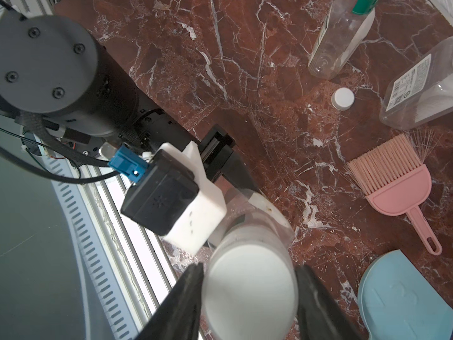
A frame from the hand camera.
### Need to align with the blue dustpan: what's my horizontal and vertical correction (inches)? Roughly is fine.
Move 10 inches to the right and 12 inches down.

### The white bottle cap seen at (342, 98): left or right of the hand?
That's right.

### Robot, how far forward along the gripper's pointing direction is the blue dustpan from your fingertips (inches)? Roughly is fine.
Around 6 inches to go.

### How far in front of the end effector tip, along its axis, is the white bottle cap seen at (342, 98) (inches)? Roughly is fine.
About 14 inches.

